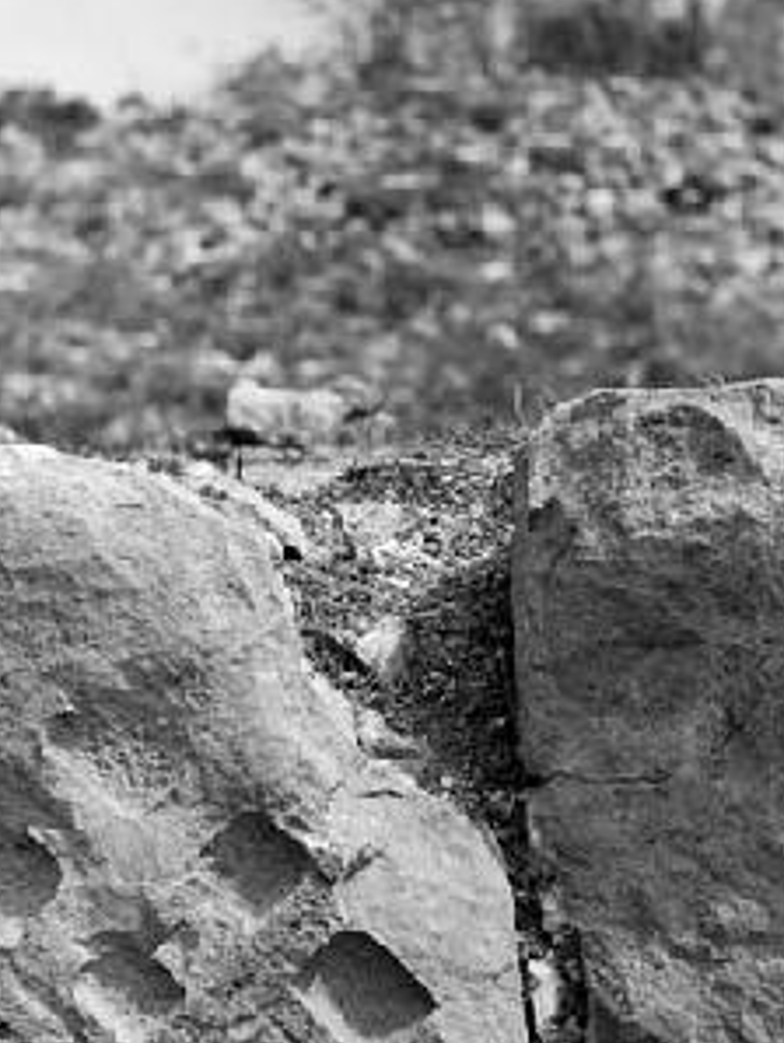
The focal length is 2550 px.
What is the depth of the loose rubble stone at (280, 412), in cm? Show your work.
Edge pixels: (224, 408), (346, 423)
Actual size ≈ 31.6 cm
Size in pixels = √((346 - 224)² + (423 - 408)²) = 123 px
Depth = focal length × actual size / size in pixels = 2550 × 31.6 / 123 = 655.1 cm
